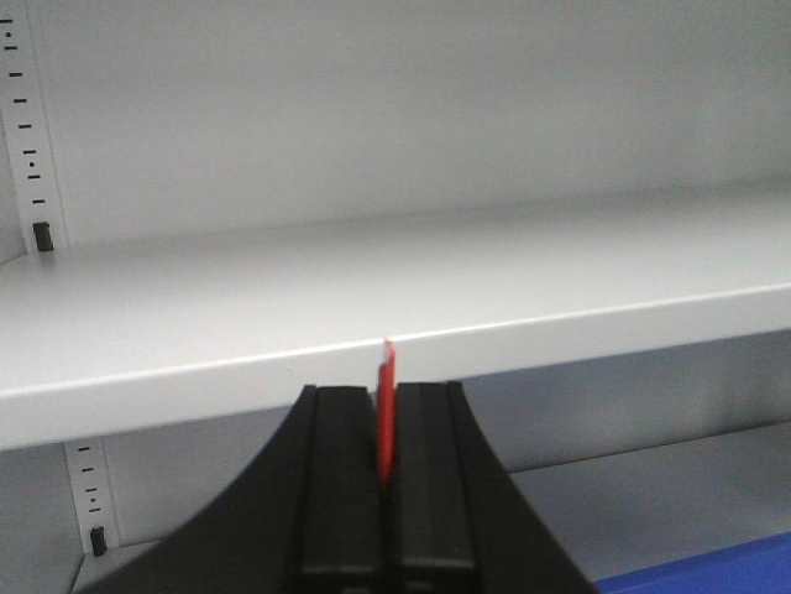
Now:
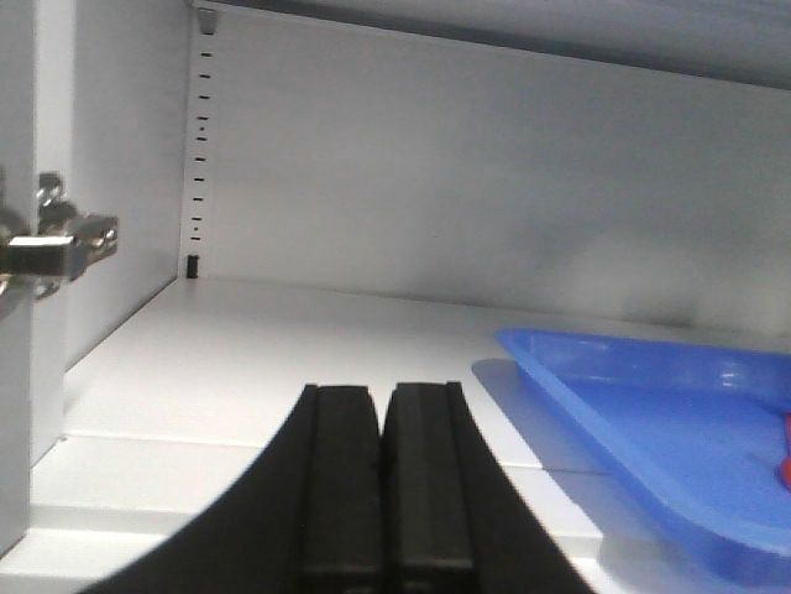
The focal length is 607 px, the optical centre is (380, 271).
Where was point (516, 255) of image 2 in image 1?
hidden
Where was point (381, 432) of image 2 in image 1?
on the gripper
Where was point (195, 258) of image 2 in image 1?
[102, 530]
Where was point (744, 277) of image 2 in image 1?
[675, 385]
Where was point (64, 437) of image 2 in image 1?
out of view
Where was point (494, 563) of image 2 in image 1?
on the gripper
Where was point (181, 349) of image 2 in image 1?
out of view
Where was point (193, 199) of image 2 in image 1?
[83, 473]
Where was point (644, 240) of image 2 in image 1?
[570, 377]
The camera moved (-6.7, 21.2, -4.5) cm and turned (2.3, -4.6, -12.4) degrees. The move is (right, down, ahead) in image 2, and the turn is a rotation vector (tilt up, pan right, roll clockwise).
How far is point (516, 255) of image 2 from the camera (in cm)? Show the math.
In image 1: hidden, so can't triangulate
Estimated depth ≈ 64.0 cm
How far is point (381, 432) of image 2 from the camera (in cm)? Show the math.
In image 1: it moves with the camera, so can't triangulate
Estimated depth ≈ 10.0 cm
